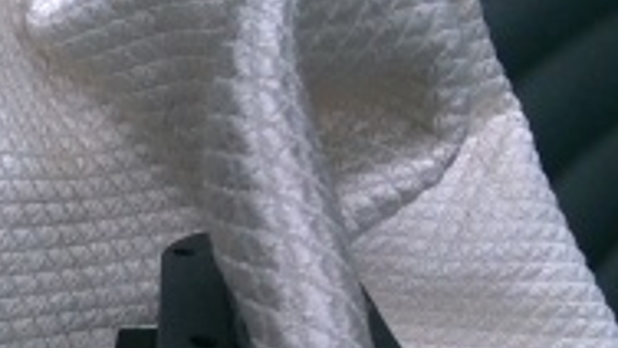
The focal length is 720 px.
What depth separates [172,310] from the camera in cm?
9.0

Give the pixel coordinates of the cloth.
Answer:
(215, 195)

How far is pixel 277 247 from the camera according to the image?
8.6 centimetres

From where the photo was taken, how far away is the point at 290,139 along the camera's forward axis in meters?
0.094

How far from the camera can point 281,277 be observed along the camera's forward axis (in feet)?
0.277

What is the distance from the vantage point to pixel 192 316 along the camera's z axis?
8.9cm

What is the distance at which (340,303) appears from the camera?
0.084 metres
